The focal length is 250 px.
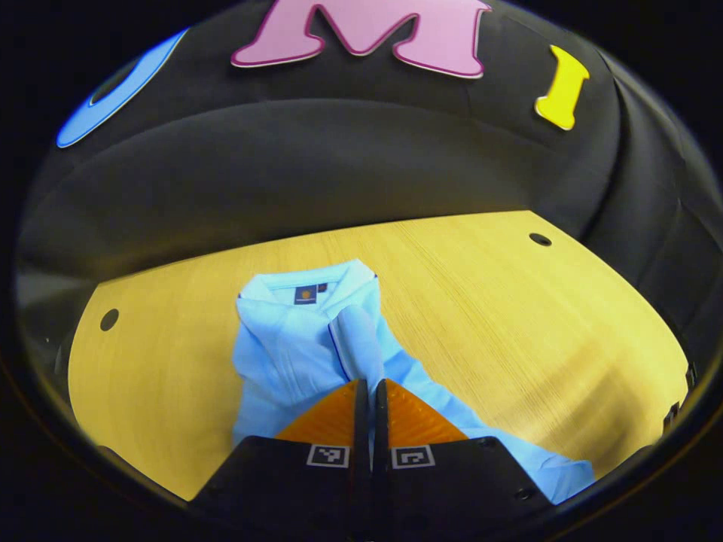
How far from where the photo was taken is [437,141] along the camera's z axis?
0.983ft

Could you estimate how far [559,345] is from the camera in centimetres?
20.4

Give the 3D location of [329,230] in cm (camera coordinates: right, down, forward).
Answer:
(-5.5, -7.8, 40.2)

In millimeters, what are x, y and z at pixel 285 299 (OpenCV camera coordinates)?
(-96, 40, 290)

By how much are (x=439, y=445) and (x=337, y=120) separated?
0.339 meters

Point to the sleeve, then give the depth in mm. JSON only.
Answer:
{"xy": [356, 339], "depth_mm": 176}

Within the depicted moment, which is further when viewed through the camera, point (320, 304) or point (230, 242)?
point (230, 242)

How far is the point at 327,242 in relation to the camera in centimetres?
38.4

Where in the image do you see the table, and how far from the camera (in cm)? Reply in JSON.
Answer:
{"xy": [534, 316], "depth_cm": 24.7}

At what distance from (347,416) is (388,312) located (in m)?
0.179

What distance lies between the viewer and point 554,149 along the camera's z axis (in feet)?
1.150

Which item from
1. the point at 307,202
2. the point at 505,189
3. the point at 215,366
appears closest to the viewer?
the point at 215,366

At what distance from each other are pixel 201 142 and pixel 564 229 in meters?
0.921

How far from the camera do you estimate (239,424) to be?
5.76 inches

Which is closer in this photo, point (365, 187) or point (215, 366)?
point (215, 366)

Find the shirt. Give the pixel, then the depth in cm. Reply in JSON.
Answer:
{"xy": [277, 354], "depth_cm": 20.5}

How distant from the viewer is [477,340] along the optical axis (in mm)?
228

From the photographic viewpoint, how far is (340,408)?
0.102 metres

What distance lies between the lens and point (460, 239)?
391 millimetres

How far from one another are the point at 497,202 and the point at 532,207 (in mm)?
164

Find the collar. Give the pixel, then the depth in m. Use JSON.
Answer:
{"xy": [303, 290], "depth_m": 0.303}
